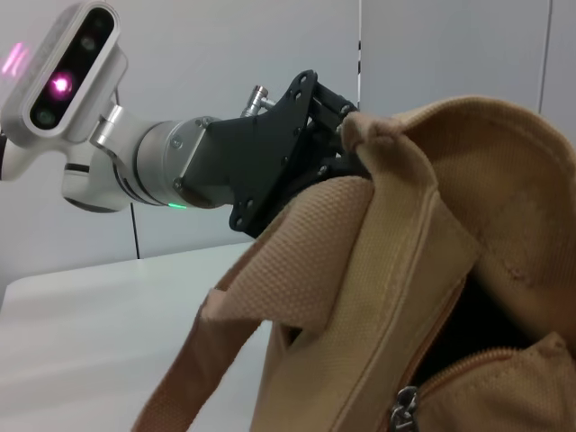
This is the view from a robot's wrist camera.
> Check whether the distance from the camera to the surface at 143,390 exceeds 36 cm.
yes
> Check whether the distance from the camera to the surface at 123,278 exceeds 50 cm.
yes
> Check whether the distance from the camera to the surface at 324,246 exceeds 24 cm.
no
> Check whether the distance from the camera to the surface at 247,95 exceeds 150 cm.
no
> Check whether the distance from the camera to the surface at 229,391 exceeds 32 cm.
yes
